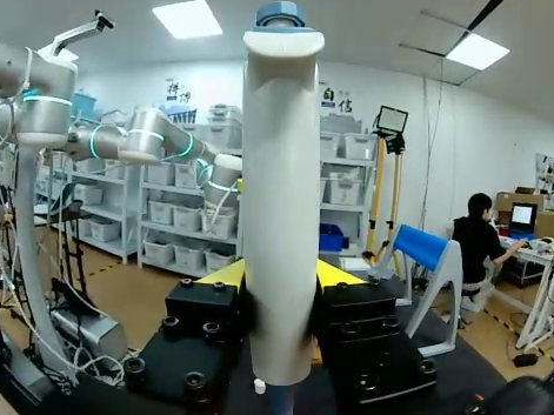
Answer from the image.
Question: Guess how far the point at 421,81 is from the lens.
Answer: Roughly 247.5 centimetres from the viewpoint.

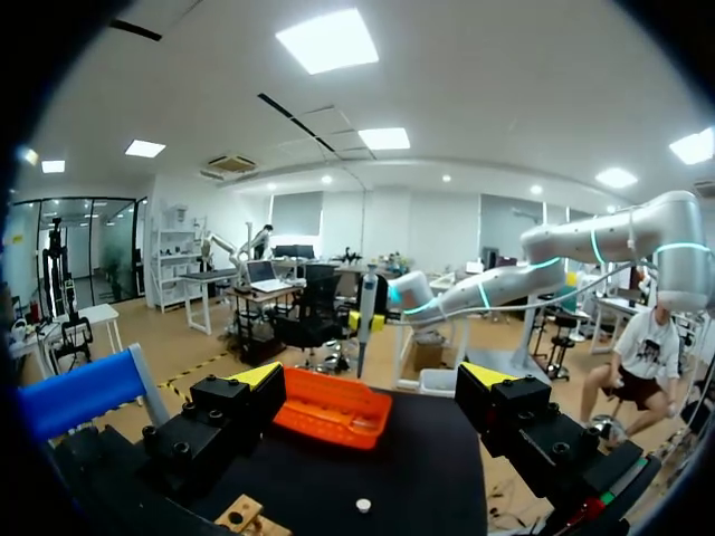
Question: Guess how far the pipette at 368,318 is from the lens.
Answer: Roughly 42.4 centimetres from the viewpoint.

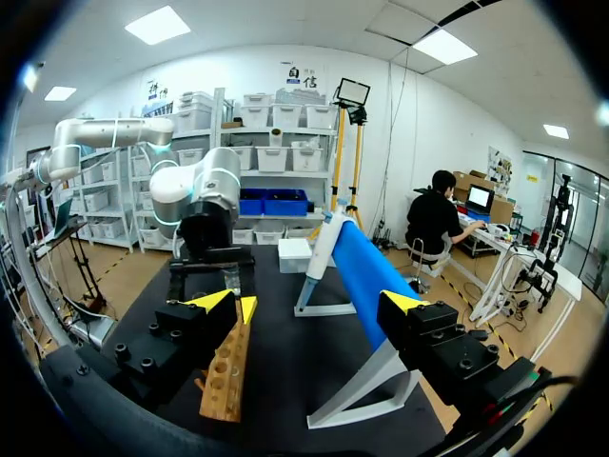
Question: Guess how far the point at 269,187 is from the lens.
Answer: Roughly 240.7 centimetres from the viewpoint.

